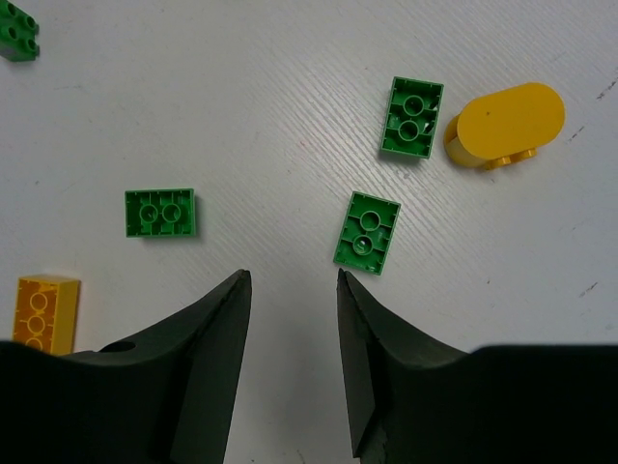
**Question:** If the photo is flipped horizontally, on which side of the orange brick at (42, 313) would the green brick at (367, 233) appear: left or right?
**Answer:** Left.

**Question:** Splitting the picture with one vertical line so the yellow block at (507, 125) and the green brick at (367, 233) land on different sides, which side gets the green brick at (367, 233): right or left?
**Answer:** Left.

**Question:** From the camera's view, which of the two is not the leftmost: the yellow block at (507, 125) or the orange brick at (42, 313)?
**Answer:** The yellow block.

